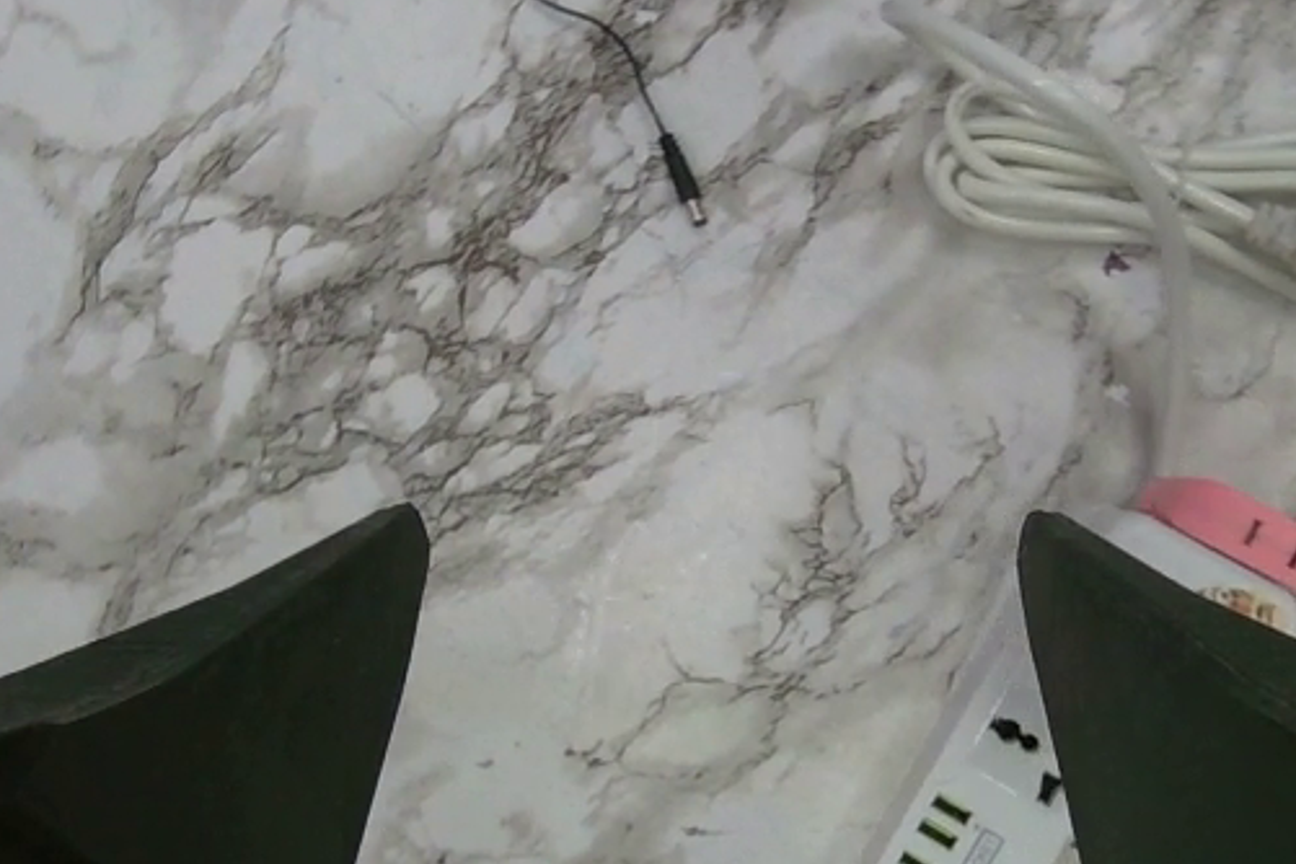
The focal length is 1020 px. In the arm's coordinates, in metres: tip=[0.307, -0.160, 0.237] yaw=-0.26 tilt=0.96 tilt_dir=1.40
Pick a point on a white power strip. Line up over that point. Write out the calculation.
White power strip: at (968, 847)
Spot straight below the gripper: (825, 509)
Gap right in the picture ≈ 0.049 m
Gap up in the picture ≈ -0.109 m
Picture right, in the arm's axes = (cos(yaw), sin(yaw)) = (cos(-0.26), sin(-0.26)) = (0.966, -0.257)
Picture up, in the arm's axes = (-sin(yaw), cos(yaw)) = (0.257, 0.966)
Move = gap right × picture right + gap up × picture up = 0.049 × (0.966, -0.257) + (-0.109) × (0.257, 0.966) = (0.019, -0.118) m
New position = tip + move = (0.307, -0.160) + (0.019, -0.118) = (0.326, -0.278) m
Distance to move = √(0.019² + (-0.118)²) = 0.120 m
Lined up to begin with (within 0.02 m)? 0.120 ≥ 0.02, so no
